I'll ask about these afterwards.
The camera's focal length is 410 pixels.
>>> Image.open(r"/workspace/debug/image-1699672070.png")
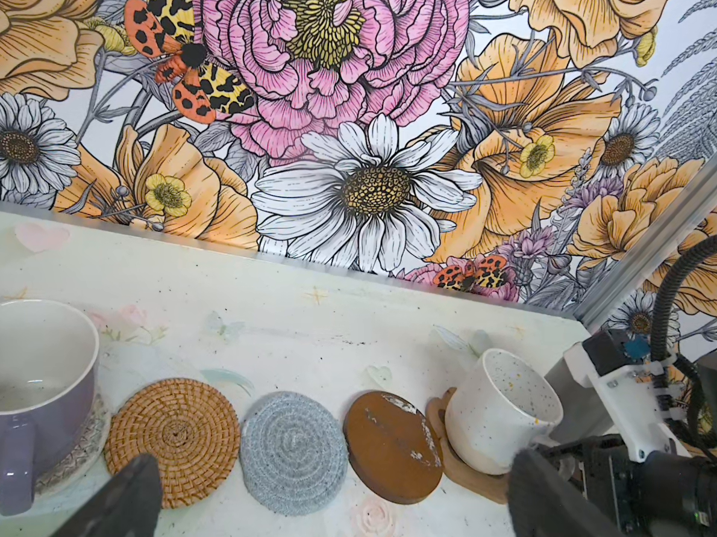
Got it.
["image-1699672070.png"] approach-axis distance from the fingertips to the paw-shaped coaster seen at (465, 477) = 21.7cm
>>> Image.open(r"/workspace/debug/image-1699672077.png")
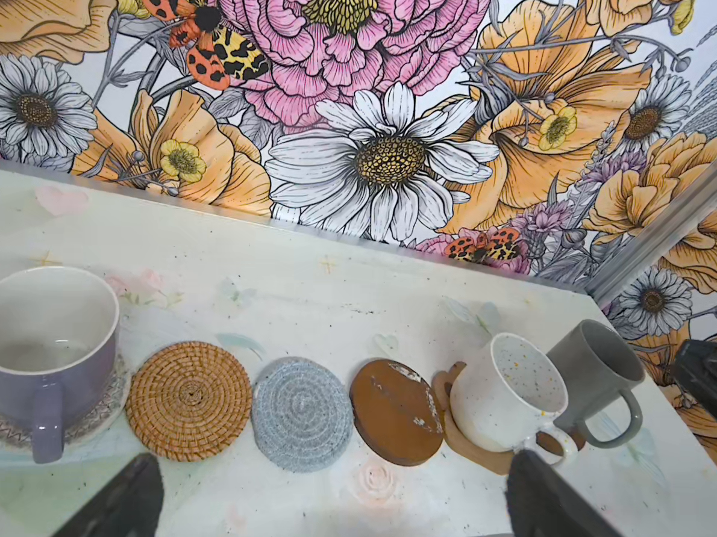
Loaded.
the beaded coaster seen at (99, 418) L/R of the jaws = Left
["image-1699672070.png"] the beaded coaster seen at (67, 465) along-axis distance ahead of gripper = 14.2cm
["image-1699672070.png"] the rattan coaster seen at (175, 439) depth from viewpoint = 34.6cm
